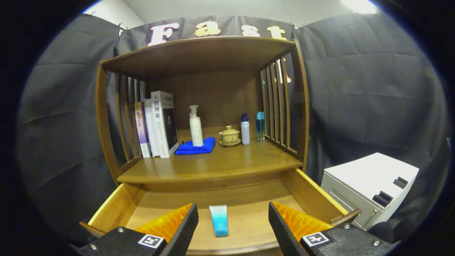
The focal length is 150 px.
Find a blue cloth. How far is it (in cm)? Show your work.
Pixel: (185, 149)
Edge pixels: (175, 151), (214, 144)
Apparent size = √((214 - 175)² + (151 - 144)²) = 40 px
Physical size ≈ 15.3 cm
Depth = focal length · physical size / apparent size = 150 · 15.3 / 40 = 57.4 cm
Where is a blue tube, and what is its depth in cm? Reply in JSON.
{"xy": [219, 232], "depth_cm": 26.7}
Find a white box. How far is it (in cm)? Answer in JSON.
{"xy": [355, 180], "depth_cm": 40.0}
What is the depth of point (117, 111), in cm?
36.6
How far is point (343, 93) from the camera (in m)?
0.797
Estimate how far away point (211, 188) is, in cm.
46.7
